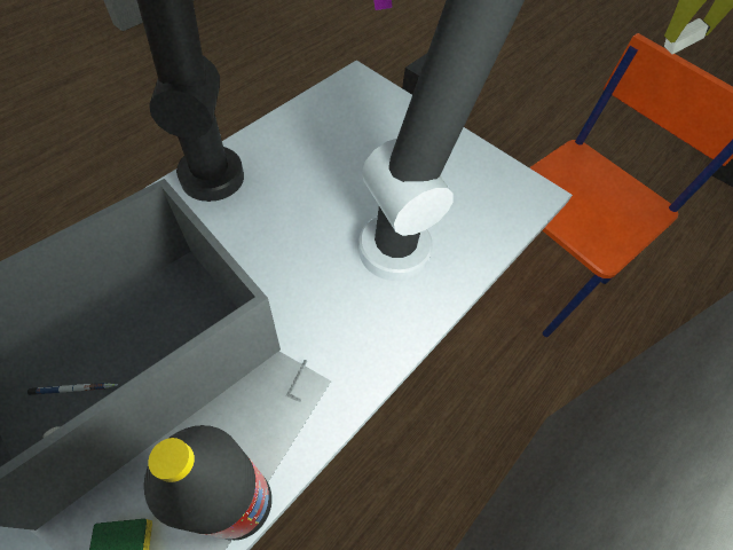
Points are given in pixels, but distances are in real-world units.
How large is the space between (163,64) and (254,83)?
1918mm

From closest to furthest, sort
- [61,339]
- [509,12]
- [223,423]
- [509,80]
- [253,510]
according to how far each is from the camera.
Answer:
[509,12]
[253,510]
[223,423]
[61,339]
[509,80]

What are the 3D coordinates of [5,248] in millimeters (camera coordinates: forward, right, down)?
(1830, -1412, -105)

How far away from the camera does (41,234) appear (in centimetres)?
187.3

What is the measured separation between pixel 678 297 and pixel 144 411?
6.652 ft

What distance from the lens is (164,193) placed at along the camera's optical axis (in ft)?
2.270

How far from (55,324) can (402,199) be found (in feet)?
1.853

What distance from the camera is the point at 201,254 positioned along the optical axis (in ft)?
2.474

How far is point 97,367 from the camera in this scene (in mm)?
705

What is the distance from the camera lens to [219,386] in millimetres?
677

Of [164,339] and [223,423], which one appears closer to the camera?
[223,423]

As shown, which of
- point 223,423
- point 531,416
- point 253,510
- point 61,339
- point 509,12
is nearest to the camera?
point 509,12

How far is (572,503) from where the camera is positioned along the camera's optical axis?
80.0 centimetres

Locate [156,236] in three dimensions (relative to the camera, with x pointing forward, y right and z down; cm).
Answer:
(74.2, -33.3, -6.1)

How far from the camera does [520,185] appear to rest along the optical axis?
3.154 feet

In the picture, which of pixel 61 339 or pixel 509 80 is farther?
pixel 509 80

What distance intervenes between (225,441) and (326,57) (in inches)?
100.24

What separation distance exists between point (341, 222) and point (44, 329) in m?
0.509

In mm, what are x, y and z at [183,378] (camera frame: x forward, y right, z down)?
(589, -230, 130)

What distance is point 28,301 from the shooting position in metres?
0.659

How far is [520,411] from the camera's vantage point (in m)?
1.612

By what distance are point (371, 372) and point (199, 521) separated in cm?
36.8

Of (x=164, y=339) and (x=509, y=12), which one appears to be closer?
(x=509, y=12)
